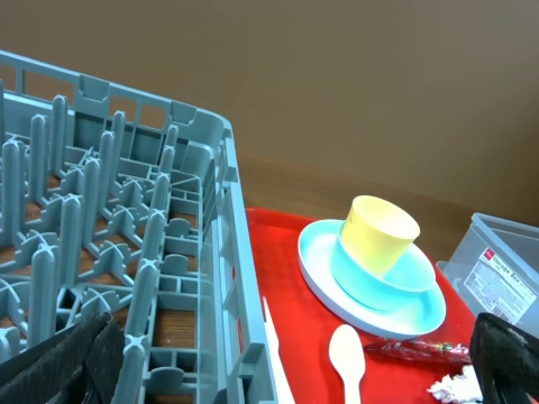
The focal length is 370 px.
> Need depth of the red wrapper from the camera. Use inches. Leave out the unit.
13.6
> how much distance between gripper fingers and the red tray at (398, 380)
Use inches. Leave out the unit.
10.8
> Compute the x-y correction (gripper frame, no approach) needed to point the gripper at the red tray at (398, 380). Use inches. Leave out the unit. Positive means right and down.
[3.5, 8.3]
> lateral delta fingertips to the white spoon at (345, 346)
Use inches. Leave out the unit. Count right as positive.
1.7
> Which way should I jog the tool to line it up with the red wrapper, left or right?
right
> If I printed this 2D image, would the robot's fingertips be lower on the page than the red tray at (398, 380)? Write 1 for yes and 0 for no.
0
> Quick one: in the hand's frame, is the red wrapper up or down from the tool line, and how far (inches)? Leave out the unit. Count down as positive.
8.1
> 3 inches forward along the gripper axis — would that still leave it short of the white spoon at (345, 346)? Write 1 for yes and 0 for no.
1
